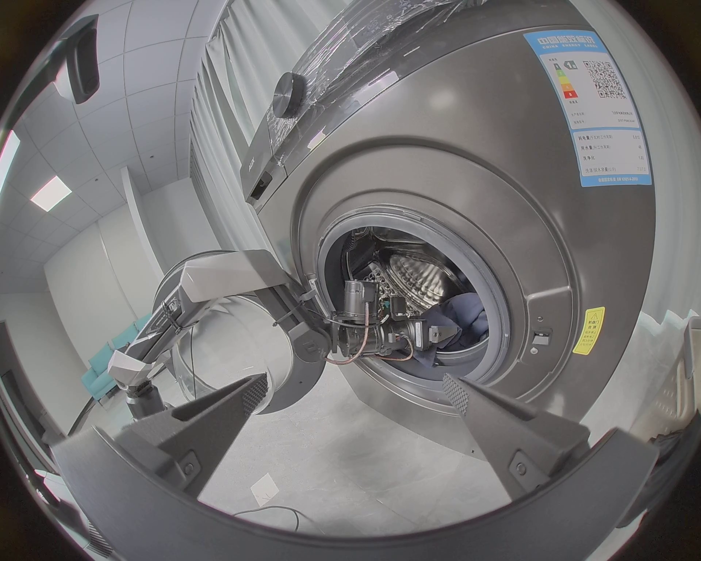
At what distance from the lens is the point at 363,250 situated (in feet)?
1.909

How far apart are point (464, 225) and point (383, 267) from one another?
19.51 inches

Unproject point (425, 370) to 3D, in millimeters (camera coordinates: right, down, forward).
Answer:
(140, 172, 325)

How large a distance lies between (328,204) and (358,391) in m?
0.577

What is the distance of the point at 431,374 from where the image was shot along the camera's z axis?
30.4 cm

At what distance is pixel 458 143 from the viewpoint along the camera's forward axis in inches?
4.36

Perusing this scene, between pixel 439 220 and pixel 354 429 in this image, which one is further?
pixel 354 429

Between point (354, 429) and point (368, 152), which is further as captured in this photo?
point (354, 429)

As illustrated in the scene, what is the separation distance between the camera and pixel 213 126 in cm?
114.4

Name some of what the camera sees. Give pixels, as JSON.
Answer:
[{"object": "blue garment", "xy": [460, 322]}]

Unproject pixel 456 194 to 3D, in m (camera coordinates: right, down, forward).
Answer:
(0.088, -0.072, 0.138)

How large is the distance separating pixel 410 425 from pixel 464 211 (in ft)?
1.881

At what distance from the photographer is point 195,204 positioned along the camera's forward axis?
3178 millimetres

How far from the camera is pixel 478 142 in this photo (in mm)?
101

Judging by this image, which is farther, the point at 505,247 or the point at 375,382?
the point at 375,382

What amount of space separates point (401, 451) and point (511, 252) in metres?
0.603

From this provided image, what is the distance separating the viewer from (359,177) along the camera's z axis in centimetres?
19.5

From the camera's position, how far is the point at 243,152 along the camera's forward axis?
1.095m
